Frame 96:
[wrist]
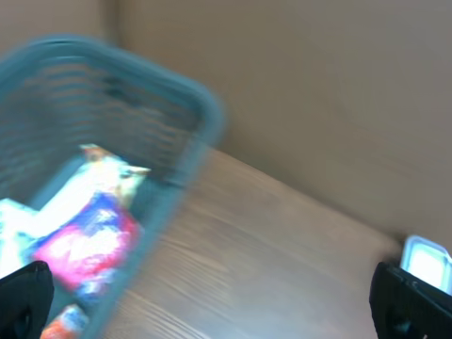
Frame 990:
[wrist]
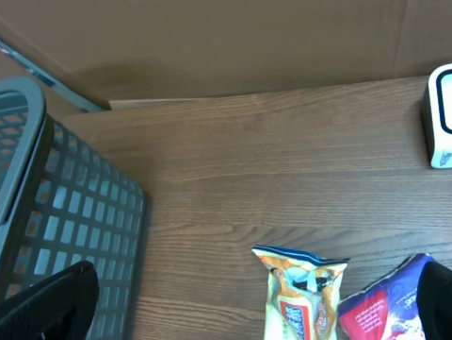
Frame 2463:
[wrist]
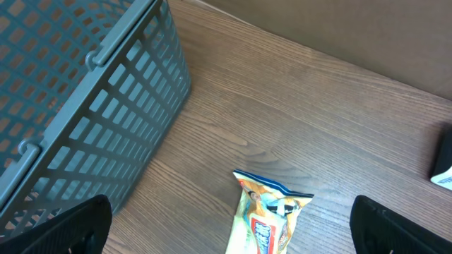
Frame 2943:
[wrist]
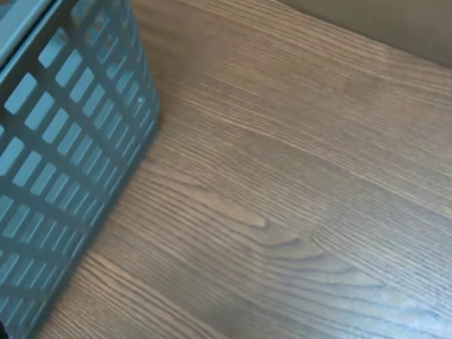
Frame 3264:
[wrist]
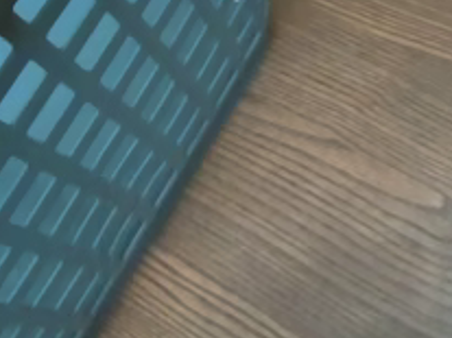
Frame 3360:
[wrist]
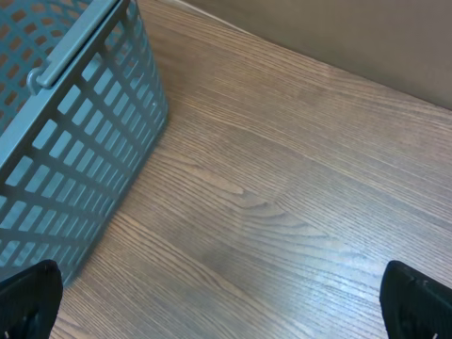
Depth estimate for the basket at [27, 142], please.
228 mm
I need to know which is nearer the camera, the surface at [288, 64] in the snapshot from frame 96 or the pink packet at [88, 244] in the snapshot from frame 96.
The pink packet at [88, 244] in the snapshot from frame 96
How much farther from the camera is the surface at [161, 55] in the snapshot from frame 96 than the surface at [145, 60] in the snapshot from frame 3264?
322 mm
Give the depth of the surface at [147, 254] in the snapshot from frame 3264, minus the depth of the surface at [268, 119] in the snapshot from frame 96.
-167 mm
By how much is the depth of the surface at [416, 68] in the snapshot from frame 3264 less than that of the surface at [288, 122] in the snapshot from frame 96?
171 mm
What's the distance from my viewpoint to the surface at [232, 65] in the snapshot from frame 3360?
540 mm
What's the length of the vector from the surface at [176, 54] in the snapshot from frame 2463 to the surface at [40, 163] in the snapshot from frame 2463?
235 mm
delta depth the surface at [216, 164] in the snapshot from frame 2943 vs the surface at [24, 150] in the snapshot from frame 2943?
204 mm
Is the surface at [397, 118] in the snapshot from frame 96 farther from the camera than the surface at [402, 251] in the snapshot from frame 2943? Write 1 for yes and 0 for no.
1
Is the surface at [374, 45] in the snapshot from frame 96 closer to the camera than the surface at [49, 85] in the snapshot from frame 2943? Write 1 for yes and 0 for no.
0
